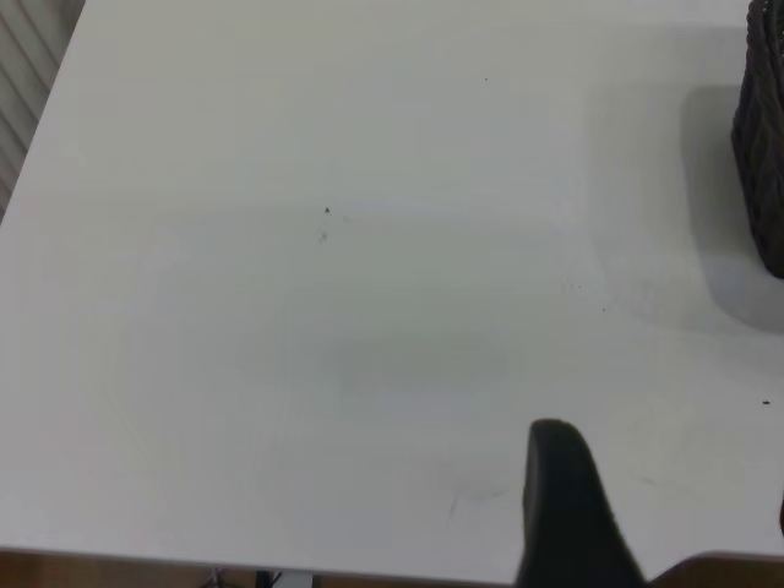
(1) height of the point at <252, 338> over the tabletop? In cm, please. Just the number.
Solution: 0.0
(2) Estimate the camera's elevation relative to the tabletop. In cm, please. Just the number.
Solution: 42.3
